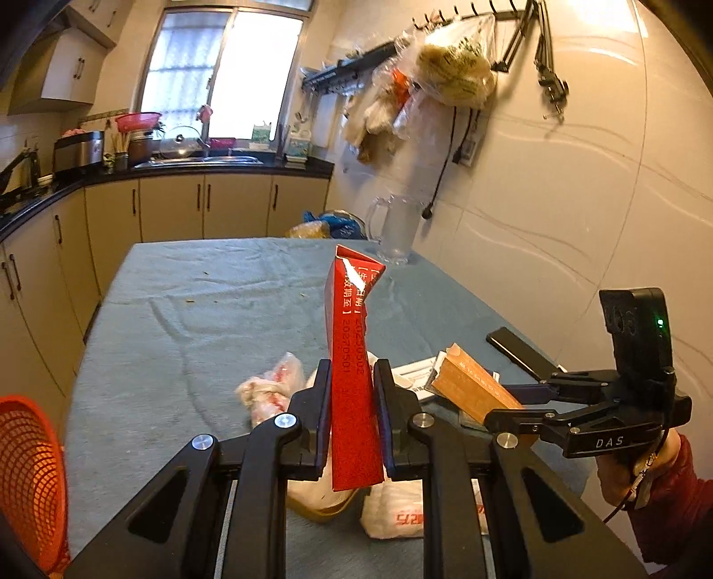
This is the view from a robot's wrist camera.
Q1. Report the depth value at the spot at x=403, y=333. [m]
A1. 0.394m

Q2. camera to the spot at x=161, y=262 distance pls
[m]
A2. 0.402m

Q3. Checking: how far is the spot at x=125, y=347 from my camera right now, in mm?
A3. 230mm

